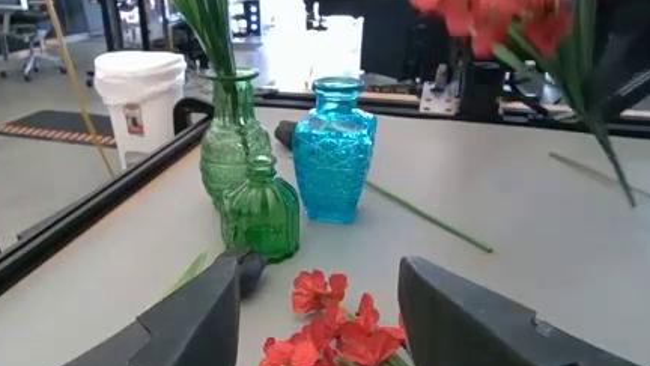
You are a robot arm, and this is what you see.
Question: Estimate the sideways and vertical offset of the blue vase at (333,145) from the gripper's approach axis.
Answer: 3.9cm to the right and 4.1cm down

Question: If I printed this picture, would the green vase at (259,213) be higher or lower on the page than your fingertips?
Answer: higher

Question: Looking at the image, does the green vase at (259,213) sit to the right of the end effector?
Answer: no

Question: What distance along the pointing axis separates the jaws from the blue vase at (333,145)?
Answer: 31.7cm

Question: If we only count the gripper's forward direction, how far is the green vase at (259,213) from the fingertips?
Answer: 27.2cm

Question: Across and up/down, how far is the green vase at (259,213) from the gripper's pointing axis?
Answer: 2.3cm to the left and 8.6cm down

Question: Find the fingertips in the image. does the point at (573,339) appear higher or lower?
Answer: lower

